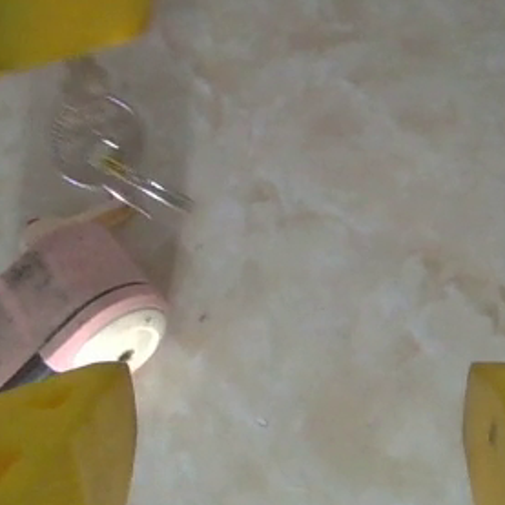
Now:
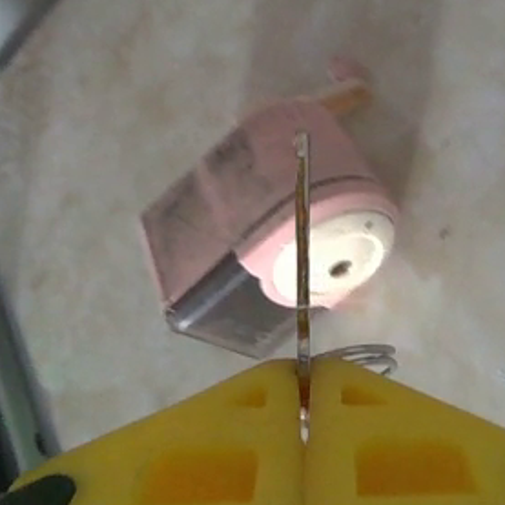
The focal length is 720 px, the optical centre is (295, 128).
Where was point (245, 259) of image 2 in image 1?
[49, 359]
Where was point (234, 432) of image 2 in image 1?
on the gripper
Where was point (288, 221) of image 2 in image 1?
[84, 323]
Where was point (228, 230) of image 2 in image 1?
[32, 337]
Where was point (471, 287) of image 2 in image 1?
[226, 357]
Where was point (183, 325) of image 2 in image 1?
out of view
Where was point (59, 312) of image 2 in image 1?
out of view
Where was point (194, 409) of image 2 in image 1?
on the gripper
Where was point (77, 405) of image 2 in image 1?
out of view
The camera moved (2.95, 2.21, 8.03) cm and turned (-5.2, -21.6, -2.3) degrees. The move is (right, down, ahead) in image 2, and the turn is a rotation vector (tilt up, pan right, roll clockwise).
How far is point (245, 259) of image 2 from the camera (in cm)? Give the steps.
In image 1: (49, 359)
Lens distortion: small
With the camera's turn undone = (49, 359) rotated by (5.2, 21.6, 2.3) degrees = (325, 274)
Disparity in x = 325 - 245 = 80 px
Pixels from centre = 325 - 295 = 30 px
Depth = (focal length × move right - pixels from centre × move ahead) / disparity = (720 × 2.95 - 30 × 8.03) / 80 = (2124 - 240.9) / 80 = 1883.1 / 80 = 23.5 cm
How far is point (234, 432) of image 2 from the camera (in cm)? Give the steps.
In image 1: it moves with the camera, so can't triangulate
Depth by eye ≈ 7.2 cm
